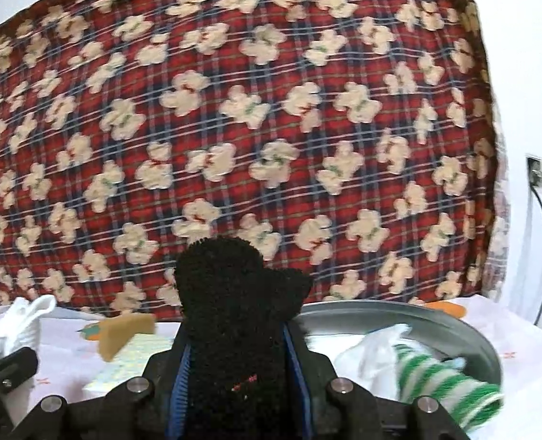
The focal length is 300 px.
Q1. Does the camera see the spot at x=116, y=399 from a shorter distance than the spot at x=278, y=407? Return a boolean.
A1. true

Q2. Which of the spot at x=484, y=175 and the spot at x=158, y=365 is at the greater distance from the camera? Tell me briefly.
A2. The spot at x=484, y=175 is the more distant one.

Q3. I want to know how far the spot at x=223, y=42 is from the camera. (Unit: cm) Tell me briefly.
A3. Maybe 41.0 cm.

